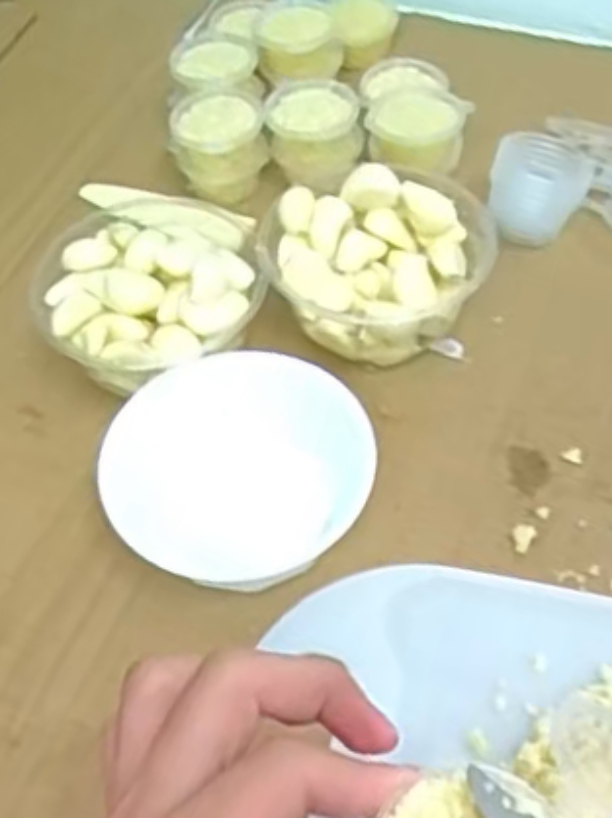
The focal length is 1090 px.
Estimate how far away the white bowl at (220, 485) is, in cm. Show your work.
Opposite edges: (95, 470), (377, 470)
Physical span: about 12.1 cm
Apparent span = 377 - 95 = 282 px
Depth = focal length * physical span / apparent span = 1090 * 12.1 / 282 = 46.8 cm
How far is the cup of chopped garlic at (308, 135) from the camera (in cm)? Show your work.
Opposite edges: (314, 80), (314, 189)
Physical span: about 6.0 cm
Apparent span = 189 - 80 = 109 px
Depth = focal length * physical span / apparent span = 1090 * 6.0 / 109 = 60.0 cm
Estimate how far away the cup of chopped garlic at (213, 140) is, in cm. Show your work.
Opposite edges: (220, 89), (220, 204)
Physical span: about 6.4 cm
Apparent span = 204 - 89 = 115 px
Depth = focal length * physical span / apparent span = 1090 * 6.4 / 115 = 60.7 cm
